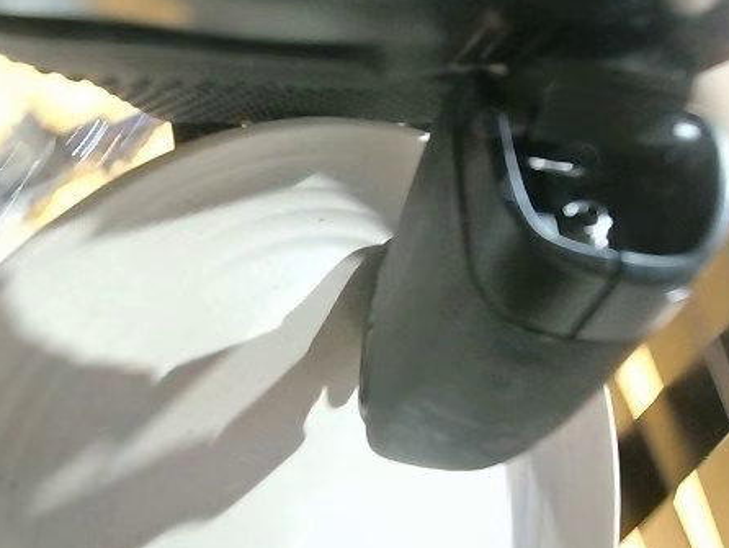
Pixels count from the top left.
Which object, pixel (332, 267) or pixel (497, 395), has more distance to the camera? Tell me briefly. Answer: Seen from the camera, of pixel (332, 267) and pixel (497, 395) the further one is pixel (332, 267).
What's the depth to pixel (232, 192) in centimeters? Tell me briefly. Answer: Pixel (232, 192) lies at roughly 9.1 cm from the camera.
How much farther into the scene does pixel (335, 453) lie than pixel (309, 30) in centimeters? Tell me briefly. Answer: Pixel (335, 453) is more remote from the camera than pixel (309, 30) by 6.9 cm.
